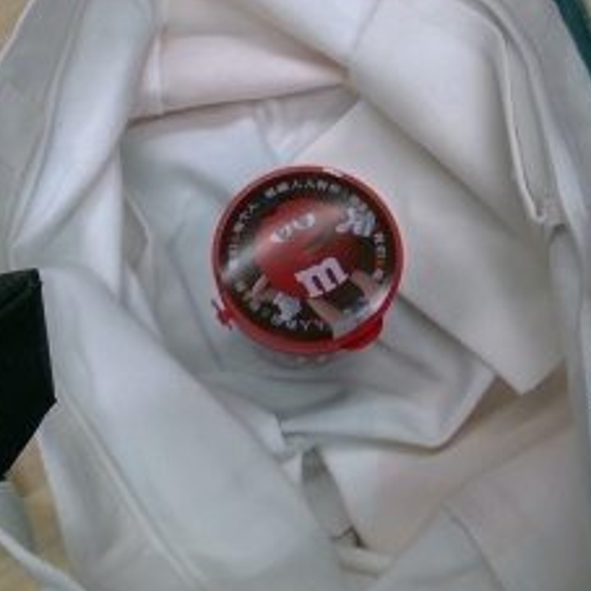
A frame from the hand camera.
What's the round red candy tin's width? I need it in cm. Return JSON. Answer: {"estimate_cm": 6.2}
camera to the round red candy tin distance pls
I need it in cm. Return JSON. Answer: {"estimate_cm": 18.7}
